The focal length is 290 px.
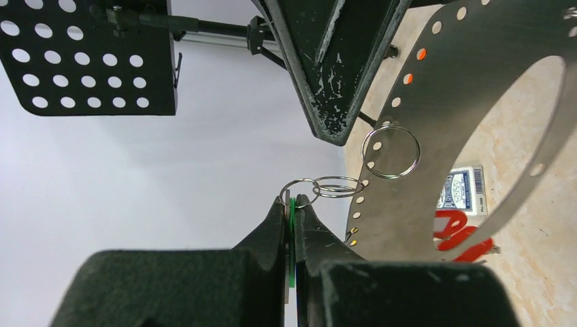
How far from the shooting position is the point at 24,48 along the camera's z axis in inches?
19.08

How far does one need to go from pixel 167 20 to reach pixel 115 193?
1.431 ft

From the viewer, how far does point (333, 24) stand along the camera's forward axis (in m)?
0.121

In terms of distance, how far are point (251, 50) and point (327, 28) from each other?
0.433 m

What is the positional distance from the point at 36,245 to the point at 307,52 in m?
0.796

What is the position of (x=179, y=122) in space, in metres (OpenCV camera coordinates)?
(-0.306, -0.110, 0.793)

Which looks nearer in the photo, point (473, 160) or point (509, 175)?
point (509, 175)

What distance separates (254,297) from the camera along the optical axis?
0.120 feet

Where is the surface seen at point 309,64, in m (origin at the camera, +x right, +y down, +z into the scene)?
(0.007, -0.042, 0.126)

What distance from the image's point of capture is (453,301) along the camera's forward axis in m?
0.031

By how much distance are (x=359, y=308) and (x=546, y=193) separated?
0.387m

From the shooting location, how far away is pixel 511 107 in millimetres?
353

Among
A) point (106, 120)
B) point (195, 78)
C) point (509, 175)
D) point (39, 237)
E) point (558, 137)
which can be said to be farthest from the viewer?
point (195, 78)

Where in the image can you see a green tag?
[291, 232]

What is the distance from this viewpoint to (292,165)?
82.8cm

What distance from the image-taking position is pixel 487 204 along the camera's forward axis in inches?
14.98

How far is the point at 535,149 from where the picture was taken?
0.323 m

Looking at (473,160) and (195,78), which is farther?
(195,78)

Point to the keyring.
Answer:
(390, 151)
